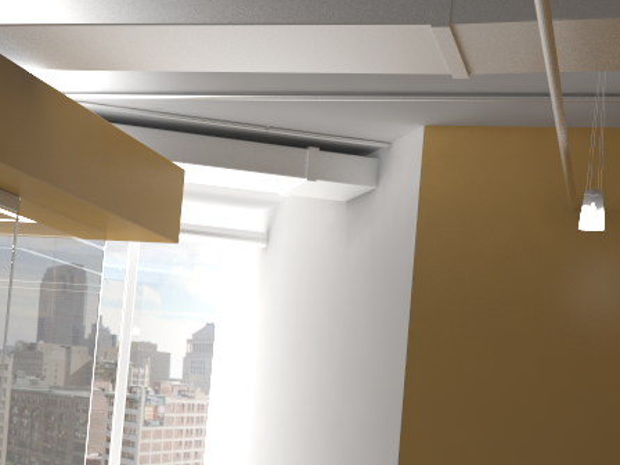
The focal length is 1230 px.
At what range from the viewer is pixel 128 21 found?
7.38 metres

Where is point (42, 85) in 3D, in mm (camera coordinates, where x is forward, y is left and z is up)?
(8610, 1885, 1038)

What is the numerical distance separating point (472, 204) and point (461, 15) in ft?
14.4

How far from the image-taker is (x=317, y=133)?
1201 cm

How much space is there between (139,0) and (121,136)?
2766 millimetres

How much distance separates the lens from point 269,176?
40.2ft

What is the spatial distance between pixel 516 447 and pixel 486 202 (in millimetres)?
2178

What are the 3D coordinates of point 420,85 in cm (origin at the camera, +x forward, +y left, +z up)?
(1005, -87, 117)

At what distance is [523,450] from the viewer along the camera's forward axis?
35.2 ft

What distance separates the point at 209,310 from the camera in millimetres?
18851

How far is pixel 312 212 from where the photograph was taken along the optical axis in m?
14.6

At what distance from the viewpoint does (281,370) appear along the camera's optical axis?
15.0 metres

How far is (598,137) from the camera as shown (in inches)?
434

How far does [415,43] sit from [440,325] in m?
4.24

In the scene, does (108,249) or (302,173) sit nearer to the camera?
(302,173)

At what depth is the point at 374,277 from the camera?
40.0 feet

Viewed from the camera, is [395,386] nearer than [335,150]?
Yes

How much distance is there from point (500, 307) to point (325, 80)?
2.59 metres

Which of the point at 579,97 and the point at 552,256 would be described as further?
the point at 552,256

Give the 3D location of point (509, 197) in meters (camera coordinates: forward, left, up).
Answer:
(11.11, -1.76, 0.30)

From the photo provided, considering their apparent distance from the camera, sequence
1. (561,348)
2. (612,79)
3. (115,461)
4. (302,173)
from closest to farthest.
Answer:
(612,79), (561,348), (302,173), (115,461)

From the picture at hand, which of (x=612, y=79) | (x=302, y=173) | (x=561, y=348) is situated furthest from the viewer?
(x=302, y=173)

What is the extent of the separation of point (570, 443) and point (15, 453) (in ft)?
15.4
